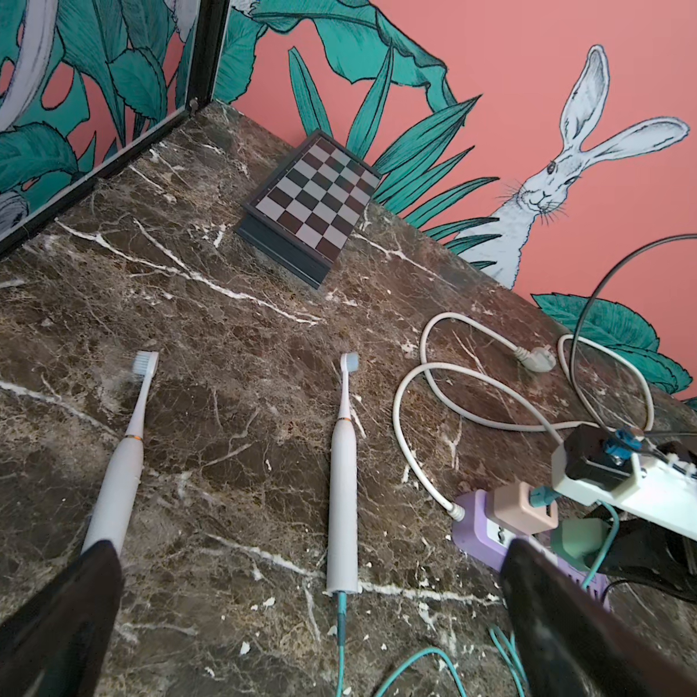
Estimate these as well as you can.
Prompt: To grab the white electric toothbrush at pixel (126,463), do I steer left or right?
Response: left

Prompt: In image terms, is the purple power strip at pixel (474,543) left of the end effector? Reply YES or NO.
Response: NO

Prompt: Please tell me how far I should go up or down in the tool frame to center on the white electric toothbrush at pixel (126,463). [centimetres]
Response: Move 11.4 centimetres down.

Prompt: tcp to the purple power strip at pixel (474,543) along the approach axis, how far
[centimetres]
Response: Roughly 17.7 centimetres ahead of the tips.

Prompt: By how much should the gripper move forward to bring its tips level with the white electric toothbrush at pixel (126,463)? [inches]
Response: 5.9 inches.

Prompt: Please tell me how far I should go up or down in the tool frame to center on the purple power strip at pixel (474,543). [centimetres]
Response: Move 23.1 centimetres down.

